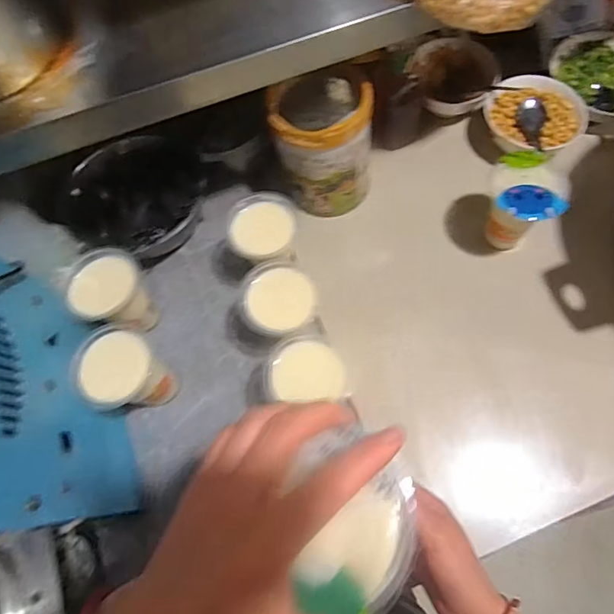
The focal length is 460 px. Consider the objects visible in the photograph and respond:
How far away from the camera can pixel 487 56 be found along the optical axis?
66.2 cm

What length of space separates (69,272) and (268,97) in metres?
0.32

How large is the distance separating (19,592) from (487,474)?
46.6cm

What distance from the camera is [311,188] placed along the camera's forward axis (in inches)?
23.81

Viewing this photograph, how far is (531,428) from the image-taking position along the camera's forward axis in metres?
0.55

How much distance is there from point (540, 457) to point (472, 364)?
0.13 m

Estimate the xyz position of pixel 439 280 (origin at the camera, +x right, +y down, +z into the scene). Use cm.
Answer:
(18.7, -3.8, 62.6)

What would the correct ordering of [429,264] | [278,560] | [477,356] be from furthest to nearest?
[429,264]
[477,356]
[278,560]

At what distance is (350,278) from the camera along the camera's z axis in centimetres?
64.2

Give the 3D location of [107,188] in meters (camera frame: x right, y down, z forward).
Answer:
(-0.294, -0.178, 0.697)

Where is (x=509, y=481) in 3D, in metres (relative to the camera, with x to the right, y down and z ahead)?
(0.238, 0.203, 0.537)

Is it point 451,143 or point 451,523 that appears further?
point 451,143

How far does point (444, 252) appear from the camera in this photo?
64.1 cm

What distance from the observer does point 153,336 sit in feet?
2.14

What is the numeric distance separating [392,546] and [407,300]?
41.0cm

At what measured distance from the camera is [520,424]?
0.55 metres

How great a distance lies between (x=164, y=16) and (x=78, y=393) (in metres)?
0.42

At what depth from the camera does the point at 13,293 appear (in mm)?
489

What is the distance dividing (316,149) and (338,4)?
0.18 metres

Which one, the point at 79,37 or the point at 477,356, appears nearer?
the point at 79,37

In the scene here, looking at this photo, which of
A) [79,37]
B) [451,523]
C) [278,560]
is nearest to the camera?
[278,560]

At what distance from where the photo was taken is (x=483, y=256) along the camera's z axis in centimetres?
62.7

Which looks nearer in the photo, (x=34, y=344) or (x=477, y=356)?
(x=34, y=344)
